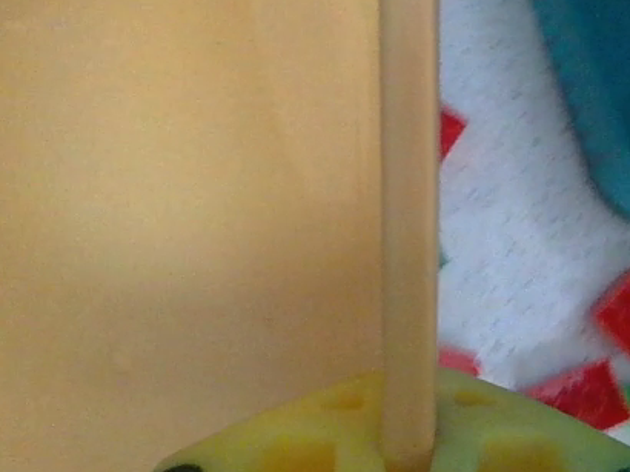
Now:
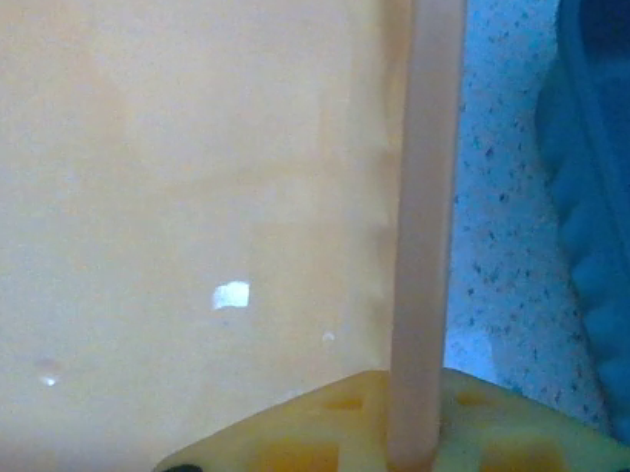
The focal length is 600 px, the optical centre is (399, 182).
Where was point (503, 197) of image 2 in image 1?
[505, 2]
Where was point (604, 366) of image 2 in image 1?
[564, 73]
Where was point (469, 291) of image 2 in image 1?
[491, 50]
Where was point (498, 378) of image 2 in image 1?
[511, 90]
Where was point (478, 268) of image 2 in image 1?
[495, 39]
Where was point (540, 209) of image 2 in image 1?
[526, 8]
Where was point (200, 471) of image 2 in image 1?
on the gripper
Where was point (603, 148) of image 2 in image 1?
out of view
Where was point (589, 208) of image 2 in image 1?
out of view
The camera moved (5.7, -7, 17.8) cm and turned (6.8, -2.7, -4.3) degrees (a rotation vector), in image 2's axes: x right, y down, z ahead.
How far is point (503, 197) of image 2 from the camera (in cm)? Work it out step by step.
Same point in image 1: (505, 2)
Lens distortion: small
Without the rotation = (505, 2) rotated by (-6.8, 2.7, 4.3) degrees = (542, 85)
Shift in y = 85 - 197 = -112 px
Pixels from centre = 85 - 182 = -97 px
Depth = (focal length · move down - pixels from centre · move ahead) / shift = (600 · (-7) - (-97) · 17.8) / (-112) = (-4200 - (-1726.6)) / (-112) = -2473.4 / (-112) = 22.1 cm
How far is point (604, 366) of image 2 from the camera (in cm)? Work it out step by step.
Same point in image 1: (564, 73)
Lens distortion: small
Without the rotation = (564, 73) rotated by (-6.8, 2.7, 4.3) degrees = (598, 158)
Shift in y = 158 - 366 = -208 px
Pixels from centre = 158 - 182 = -24 px
Depth = (focal length · move down - pixels from centre · move ahead) / shift = (600 · (-7) - (-24) · 17.8) / (-208) = (-4200 - (-427.2)) / (-208) = -3772.8 / (-208) = 18.1 cm
